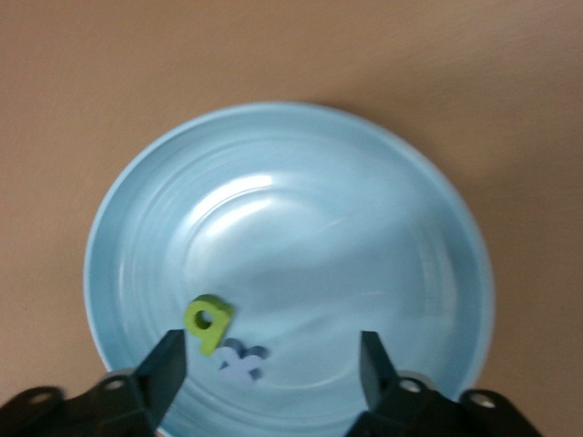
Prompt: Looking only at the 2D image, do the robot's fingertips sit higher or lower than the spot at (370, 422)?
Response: higher

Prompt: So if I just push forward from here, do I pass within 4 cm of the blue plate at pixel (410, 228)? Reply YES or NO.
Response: NO

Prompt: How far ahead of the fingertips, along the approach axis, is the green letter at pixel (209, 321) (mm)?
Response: 36 mm

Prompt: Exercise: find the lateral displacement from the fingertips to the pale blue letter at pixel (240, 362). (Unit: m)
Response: left 0.020 m

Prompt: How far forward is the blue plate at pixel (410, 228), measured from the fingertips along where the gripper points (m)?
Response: 0.014 m

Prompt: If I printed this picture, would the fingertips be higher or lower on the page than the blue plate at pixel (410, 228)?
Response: lower

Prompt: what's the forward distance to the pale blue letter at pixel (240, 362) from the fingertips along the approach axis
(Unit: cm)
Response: 3.2 cm

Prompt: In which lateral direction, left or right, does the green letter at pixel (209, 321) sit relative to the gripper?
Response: left

